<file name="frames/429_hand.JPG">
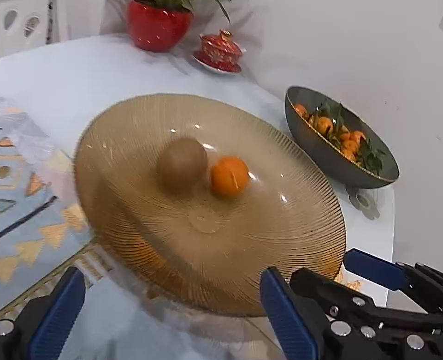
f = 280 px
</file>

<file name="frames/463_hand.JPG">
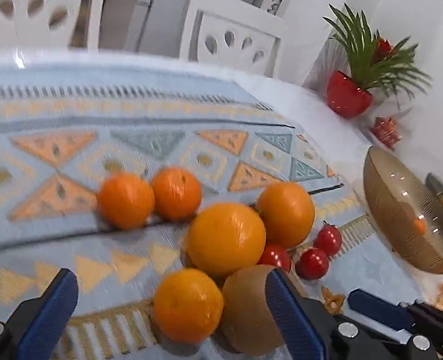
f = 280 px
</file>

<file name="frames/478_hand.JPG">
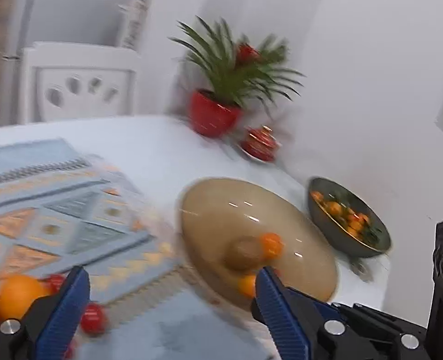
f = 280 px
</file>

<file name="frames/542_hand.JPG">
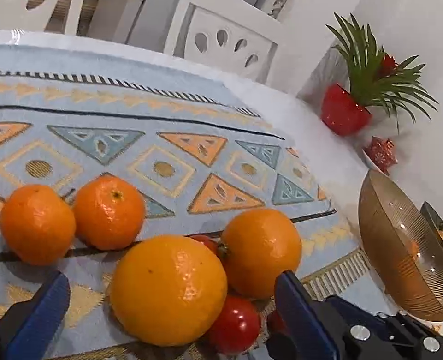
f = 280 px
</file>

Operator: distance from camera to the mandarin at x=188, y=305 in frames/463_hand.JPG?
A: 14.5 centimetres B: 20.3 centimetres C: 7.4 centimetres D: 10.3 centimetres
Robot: A
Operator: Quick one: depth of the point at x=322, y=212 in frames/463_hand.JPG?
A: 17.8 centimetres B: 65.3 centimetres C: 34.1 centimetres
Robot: C
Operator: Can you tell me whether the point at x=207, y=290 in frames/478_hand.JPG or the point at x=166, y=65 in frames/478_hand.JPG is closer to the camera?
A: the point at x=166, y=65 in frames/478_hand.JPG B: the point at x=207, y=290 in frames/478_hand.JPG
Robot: B
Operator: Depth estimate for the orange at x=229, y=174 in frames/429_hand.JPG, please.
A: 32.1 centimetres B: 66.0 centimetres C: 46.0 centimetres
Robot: A
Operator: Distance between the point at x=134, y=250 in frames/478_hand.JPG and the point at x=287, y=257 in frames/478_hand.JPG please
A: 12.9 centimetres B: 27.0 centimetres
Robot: B
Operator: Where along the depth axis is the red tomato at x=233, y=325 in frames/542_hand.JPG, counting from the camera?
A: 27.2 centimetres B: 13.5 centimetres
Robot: B
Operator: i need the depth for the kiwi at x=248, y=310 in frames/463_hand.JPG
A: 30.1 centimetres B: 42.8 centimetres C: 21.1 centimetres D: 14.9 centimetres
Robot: D
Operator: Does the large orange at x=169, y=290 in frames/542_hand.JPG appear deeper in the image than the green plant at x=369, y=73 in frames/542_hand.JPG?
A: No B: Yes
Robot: A
